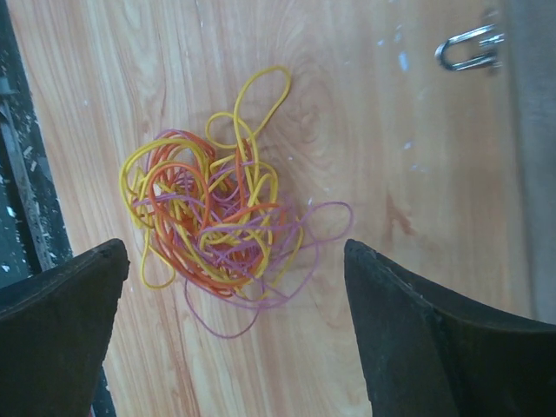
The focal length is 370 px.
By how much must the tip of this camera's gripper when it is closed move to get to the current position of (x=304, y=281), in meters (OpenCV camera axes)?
(0.033, 0.023, 0.061)

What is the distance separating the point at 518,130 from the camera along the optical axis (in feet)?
0.498

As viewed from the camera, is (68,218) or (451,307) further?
(68,218)

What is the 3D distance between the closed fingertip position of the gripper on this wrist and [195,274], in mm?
40

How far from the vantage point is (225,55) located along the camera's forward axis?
18.8cm

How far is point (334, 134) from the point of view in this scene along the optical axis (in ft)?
0.615

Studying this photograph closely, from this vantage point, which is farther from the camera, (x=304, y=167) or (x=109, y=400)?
(x=109, y=400)

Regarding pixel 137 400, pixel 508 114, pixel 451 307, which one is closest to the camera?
pixel 451 307

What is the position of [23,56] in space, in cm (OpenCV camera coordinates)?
(-15.3, -9.1, 20.9)

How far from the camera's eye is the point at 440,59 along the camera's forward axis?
0.561 feet

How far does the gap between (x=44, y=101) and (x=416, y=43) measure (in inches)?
8.19

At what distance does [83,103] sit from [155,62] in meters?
0.053

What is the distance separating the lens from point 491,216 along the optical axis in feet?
0.602

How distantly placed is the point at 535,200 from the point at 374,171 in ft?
0.213

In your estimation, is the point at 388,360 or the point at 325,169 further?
the point at 325,169

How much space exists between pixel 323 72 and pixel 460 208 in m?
0.092

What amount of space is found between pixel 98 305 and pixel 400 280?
93 millimetres

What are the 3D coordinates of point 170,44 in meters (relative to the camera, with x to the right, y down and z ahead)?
(-0.057, -0.087, 0.192)

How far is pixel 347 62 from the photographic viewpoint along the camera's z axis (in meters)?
0.179

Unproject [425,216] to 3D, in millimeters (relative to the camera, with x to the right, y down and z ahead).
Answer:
(72, 4, 189)

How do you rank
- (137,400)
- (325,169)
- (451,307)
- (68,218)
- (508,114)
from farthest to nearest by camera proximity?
(137,400)
(68,218)
(325,169)
(508,114)
(451,307)

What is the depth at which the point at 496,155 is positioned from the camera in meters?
0.177

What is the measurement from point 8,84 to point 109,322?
18.8 cm

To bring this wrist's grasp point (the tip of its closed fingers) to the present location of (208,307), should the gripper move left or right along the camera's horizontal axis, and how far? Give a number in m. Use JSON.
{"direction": "left", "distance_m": 0.023}

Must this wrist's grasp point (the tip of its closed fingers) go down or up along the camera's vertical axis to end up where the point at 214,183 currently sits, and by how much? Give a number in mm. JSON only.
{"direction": "up", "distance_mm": 29}

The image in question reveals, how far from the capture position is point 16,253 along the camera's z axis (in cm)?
24.3

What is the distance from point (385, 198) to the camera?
0.625ft
